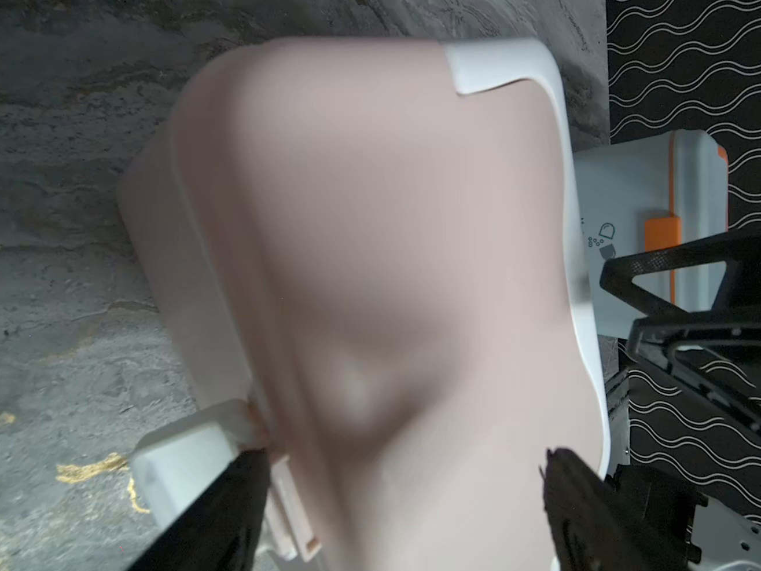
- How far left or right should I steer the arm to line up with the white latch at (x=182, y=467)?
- Looks like 6.3 centimeters to the left.
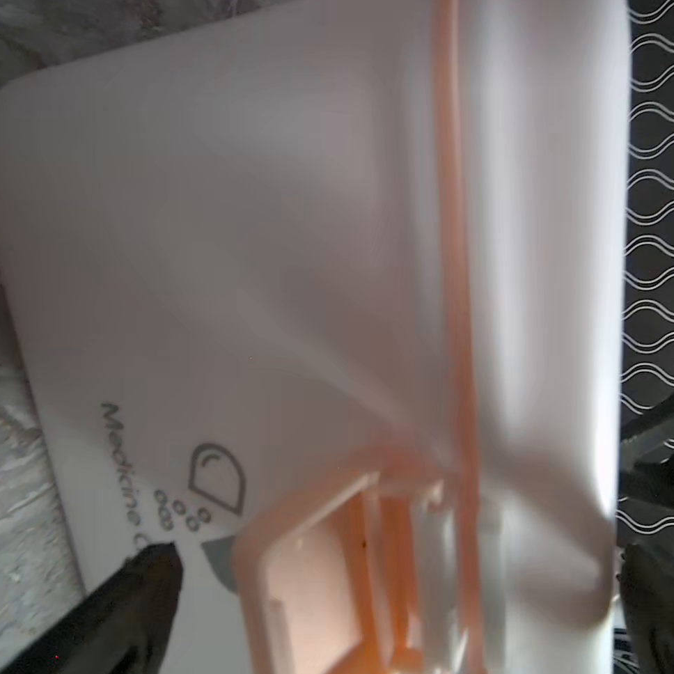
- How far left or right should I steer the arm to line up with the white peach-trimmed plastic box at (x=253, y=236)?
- Looks like 2.9 centimeters to the left.
